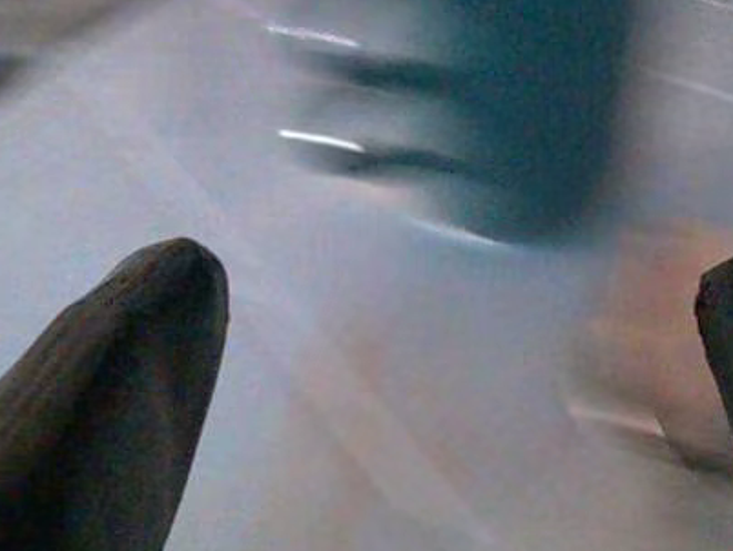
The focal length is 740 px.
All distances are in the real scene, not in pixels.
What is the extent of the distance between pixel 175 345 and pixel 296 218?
0.161 meters

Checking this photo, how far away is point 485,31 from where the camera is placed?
173mm

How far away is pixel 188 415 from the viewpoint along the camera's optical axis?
0.090m

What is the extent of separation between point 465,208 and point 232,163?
113 millimetres

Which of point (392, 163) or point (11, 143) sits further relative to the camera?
point (11, 143)

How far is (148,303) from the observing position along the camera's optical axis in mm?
81

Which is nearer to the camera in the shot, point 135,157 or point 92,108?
point 135,157

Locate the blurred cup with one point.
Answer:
(526, 46)

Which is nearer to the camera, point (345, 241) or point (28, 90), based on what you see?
point (345, 241)

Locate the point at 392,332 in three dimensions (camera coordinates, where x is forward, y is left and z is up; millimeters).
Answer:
(194, -7, -15)

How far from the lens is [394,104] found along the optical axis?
19.2cm

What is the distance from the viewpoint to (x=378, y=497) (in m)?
0.153

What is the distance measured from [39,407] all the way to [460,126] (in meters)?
0.143

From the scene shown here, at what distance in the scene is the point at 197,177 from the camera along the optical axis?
274 mm

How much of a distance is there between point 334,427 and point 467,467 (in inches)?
1.25

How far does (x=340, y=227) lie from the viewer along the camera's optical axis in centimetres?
23.7

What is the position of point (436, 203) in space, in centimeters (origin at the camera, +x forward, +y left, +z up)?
(20.6, -2.0, 2.0)

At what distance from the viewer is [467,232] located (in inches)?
8.91
